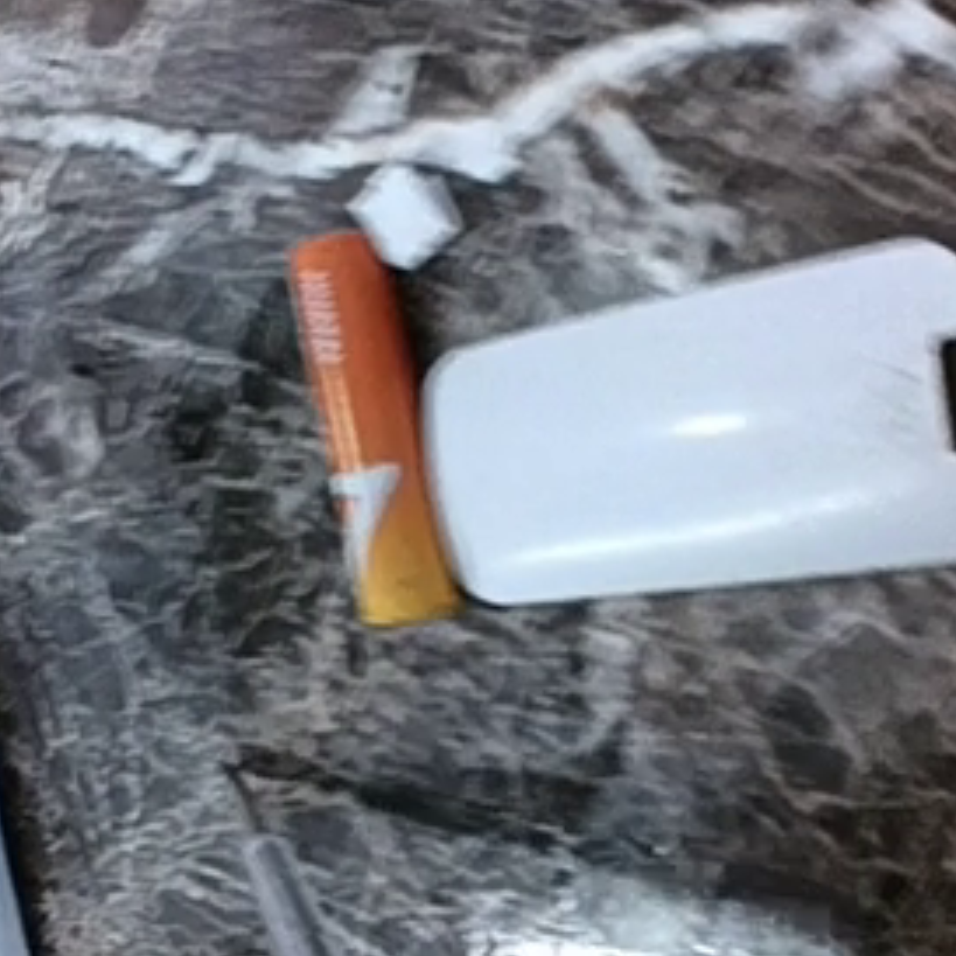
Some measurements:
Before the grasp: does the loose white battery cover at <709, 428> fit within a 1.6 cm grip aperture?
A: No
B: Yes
A
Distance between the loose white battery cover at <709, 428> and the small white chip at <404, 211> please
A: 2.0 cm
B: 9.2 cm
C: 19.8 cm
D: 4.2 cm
D
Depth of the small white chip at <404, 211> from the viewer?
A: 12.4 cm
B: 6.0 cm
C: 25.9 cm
A
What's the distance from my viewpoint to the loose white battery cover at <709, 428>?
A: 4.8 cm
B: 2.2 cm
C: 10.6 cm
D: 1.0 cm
C
